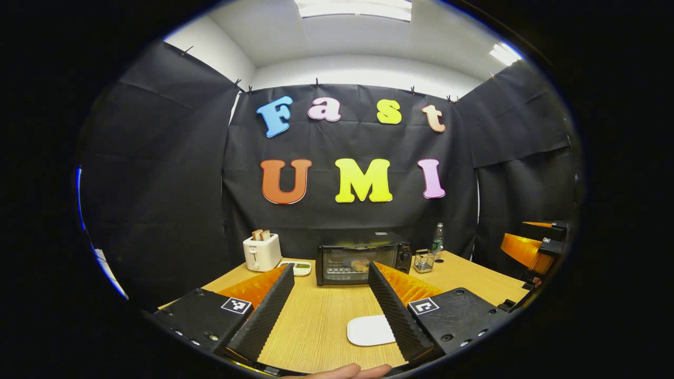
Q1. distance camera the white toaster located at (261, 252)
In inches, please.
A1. 22.9 inches

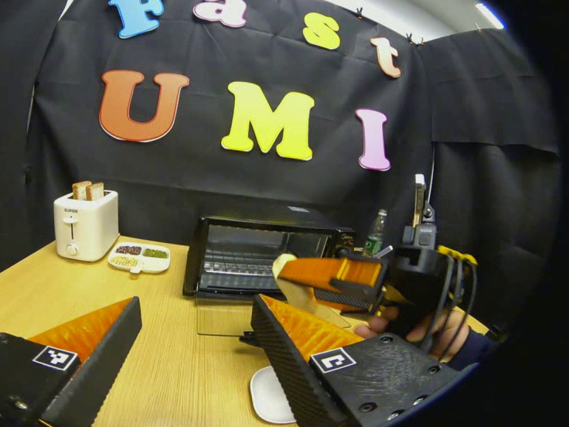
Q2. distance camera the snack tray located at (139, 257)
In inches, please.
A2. 19.8 inches

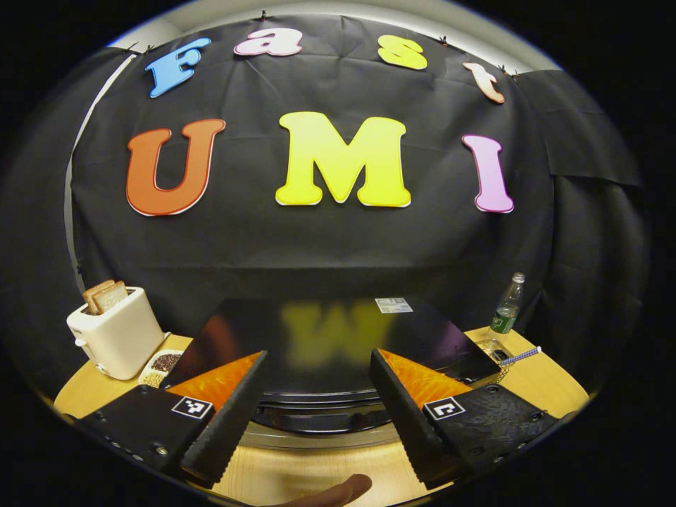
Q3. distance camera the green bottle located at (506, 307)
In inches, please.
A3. 14.7 inches

